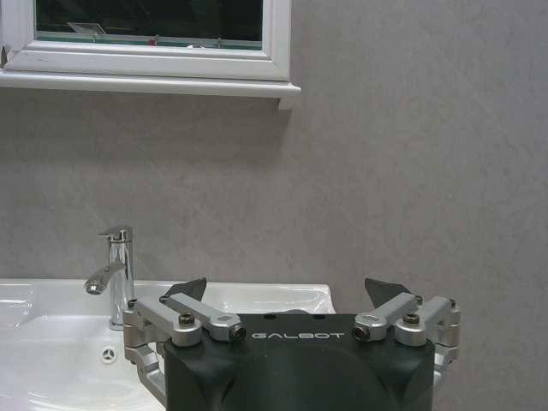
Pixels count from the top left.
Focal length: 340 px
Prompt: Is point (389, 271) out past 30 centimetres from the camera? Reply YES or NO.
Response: YES

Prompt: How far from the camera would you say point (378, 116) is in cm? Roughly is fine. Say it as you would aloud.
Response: Sixty-nine centimetres

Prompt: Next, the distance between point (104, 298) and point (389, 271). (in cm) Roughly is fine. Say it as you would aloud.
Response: Sixty centimetres

